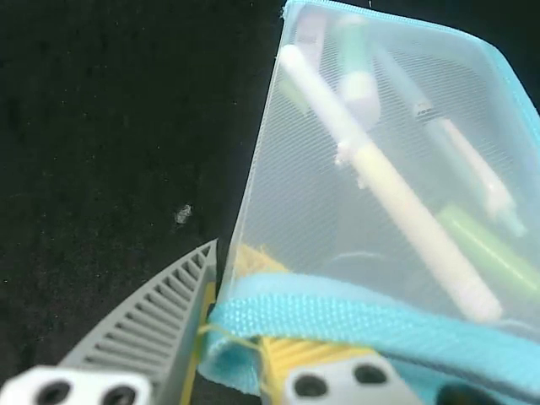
Find the distance between the spot at (278, 369) and the camera.
81 mm
Find the distance between the spot at (288, 22) and the camera.
245 mm
Find the distance between the spot at (527, 126) and the camera.
229 mm
Find the distance between the spot at (97, 267) and the camera.
242 mm
Find the distance between the spot at (346, 367) and the camera.
76 mm
